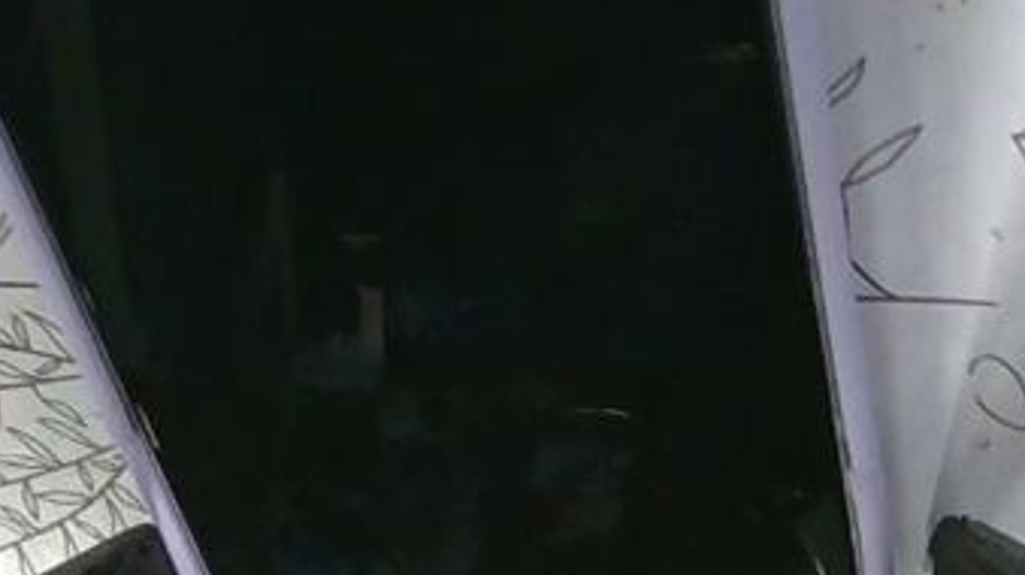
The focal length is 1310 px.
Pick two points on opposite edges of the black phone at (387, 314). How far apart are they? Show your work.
Actual size: about 6.9 cm
Opposite edges: (114, 360), (812, 243)
Size in pixels = sqrt((812 - 114)^2 + (360 - 243)^2) = 708 px
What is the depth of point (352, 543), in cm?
14.1
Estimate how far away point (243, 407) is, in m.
0.133
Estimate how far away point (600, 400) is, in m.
0.131
